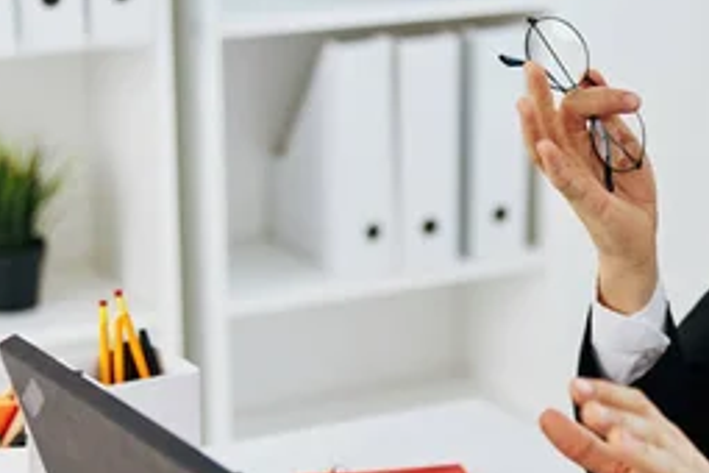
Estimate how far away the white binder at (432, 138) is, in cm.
423.6
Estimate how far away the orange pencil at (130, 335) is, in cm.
304.1
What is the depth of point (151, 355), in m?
3.06
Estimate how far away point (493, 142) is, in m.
4.28
